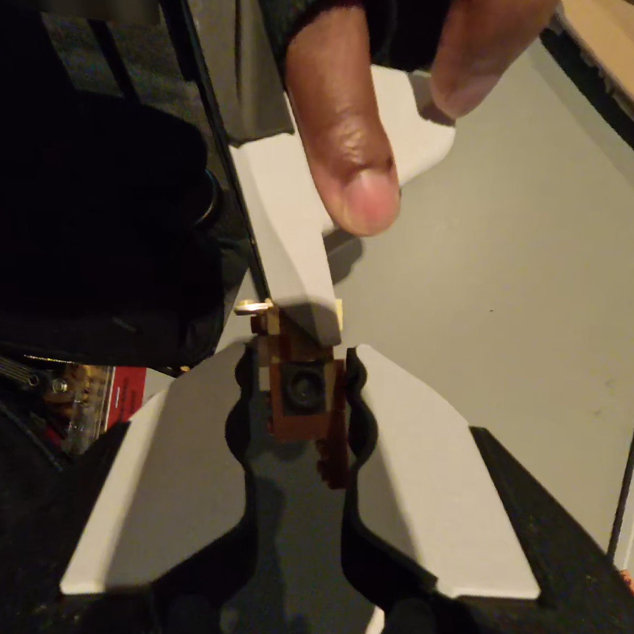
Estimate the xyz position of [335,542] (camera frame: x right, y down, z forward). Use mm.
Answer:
(10, 124, 219)

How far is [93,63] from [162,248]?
1.17 meters

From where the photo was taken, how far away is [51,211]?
0.693 feet

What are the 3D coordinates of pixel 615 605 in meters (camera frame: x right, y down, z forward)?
(0.043, 0.041, 0.057)

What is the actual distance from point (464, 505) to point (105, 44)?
105.5 cm

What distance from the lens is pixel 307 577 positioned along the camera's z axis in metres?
0.21

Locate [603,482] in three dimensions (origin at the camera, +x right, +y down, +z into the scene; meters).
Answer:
(0.160, 0.094, 0.235)

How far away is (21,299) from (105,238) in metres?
0.07

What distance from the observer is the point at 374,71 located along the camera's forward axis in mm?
118

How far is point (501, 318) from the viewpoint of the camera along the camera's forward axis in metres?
0.27

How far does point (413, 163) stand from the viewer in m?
0.12

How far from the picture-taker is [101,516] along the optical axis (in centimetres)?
6.7

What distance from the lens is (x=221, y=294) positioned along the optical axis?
0.29 metres

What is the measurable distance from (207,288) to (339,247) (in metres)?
0.09

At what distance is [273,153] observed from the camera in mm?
105

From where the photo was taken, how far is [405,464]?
8.1cm
